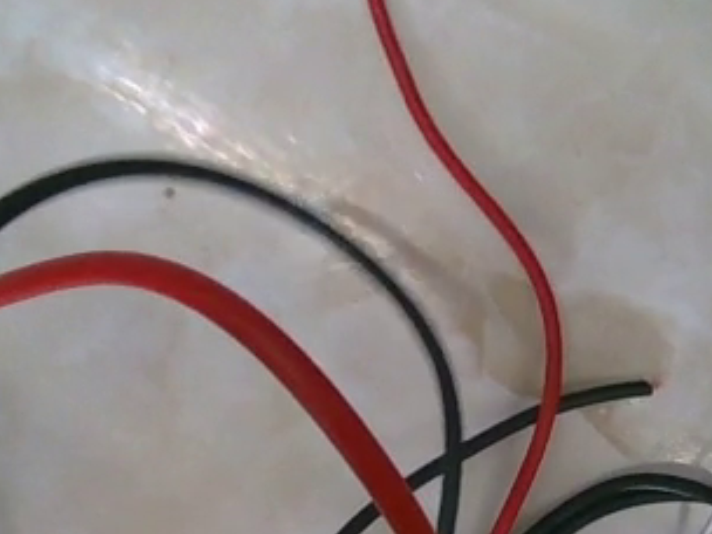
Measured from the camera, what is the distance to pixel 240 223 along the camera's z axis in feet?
0.623

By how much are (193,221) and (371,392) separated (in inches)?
1.97

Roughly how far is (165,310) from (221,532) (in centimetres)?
4.7

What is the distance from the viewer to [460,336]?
0.602 feet

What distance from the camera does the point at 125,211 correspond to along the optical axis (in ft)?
0.634

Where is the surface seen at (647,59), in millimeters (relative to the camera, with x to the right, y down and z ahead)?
(57, -40, 177)

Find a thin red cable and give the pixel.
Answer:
(326, 415)

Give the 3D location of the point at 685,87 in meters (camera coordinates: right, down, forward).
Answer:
(0.064, -0.035, 0.176)

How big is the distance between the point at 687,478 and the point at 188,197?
11.5 centimetres

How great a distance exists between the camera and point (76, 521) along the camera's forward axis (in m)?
0.196

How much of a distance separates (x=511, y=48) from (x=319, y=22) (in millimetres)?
38

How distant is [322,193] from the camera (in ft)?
0.614

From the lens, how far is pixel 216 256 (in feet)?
0.625

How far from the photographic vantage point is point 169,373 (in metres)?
0.192

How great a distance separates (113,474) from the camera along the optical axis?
19.4 cm
